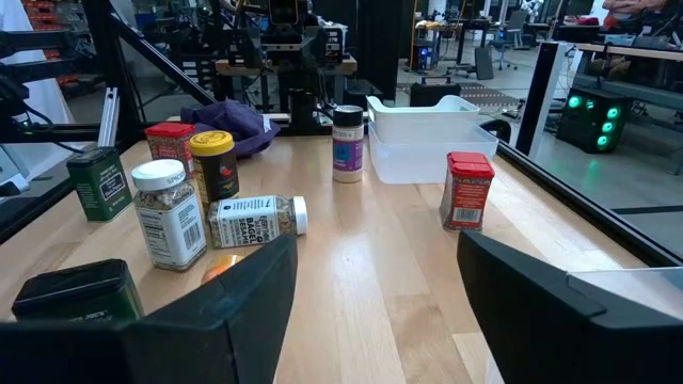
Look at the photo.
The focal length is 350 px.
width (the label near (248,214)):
2.5 in
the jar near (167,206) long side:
4.5 in
